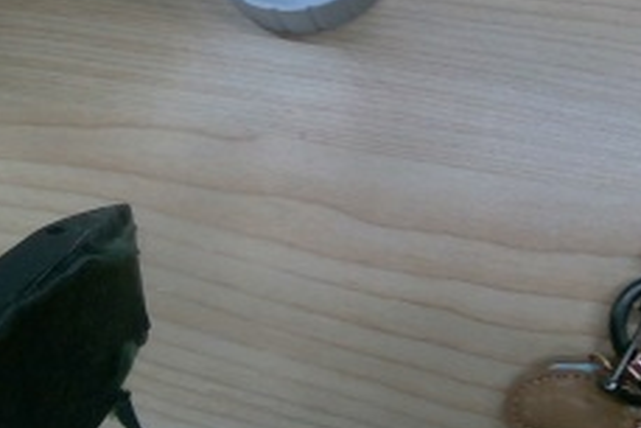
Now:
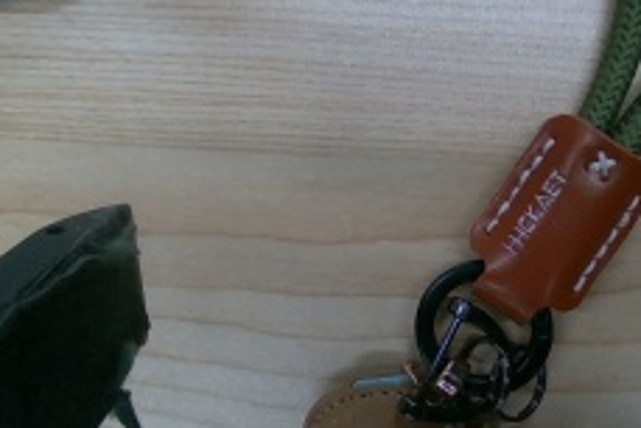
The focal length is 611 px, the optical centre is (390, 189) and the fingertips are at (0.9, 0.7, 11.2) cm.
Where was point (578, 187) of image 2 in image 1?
out of view
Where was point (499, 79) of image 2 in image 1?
out of view
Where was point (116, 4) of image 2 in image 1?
[390, 47]
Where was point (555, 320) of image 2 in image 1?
out of view
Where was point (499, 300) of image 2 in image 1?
out of view
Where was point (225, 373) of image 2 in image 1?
[433, 350]
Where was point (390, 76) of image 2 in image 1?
[600, 128]
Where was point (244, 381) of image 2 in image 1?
[449, 359]
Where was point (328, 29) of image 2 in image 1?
[555, 87]
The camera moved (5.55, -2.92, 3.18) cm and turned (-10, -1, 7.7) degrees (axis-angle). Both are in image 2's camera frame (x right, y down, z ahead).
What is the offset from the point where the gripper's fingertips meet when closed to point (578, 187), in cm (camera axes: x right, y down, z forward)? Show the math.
In image 1: out of view, so can't triangulate
Estimated depth ≈ 11.2 cm
Right of the camera = (x - centre x) · depth / focal length = (578 - 390) · 11.2 / 611 = 3.4 cm
Down from the camera = (y - centre y) · depth / focal length = (187 - 189) · 11.2 / 611 = 0.0 cm
From the fingertips = (right, down, depth) - fingertips = (3.4, 0.0, 11.2) - (0.9, 0.7, 11.2) = (2.5, -0.7, 0.0) cm
Between the fingers? maybe
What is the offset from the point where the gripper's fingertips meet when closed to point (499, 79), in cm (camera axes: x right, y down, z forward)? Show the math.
In image 1: out of view, so can't triangulate
Estimated depth ≈ 12.4 cm
Right of the camera = (x - centre x) · depth / focal length = (499 - 390) · 12.4 / 611 = 2.2 cm
Down from the camera = (y - centre y) · depth / focal length = (79 - 189) · 12.4 / 611 = -2.2 cm
From the fingertips = (right, down, depth) - fingertips = (2.2, -2.2, 12.4) - (0.9, 0.7, 11.2) = (1.3, -2.9, 1.2) cm
Between the fingers? no
